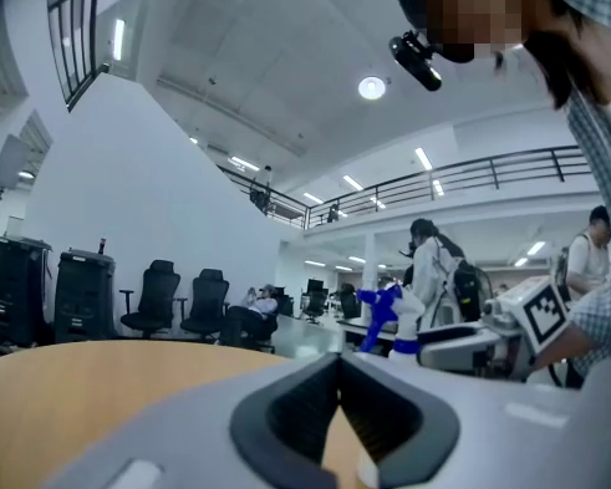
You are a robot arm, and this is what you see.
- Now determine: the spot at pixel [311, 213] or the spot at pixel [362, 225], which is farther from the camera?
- The spot at pixel [311, 213].
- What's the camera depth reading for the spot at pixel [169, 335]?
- 1.77 m.
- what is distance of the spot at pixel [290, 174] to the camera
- Maybe 5.34 m.
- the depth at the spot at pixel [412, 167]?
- Depth: 4.22 m.
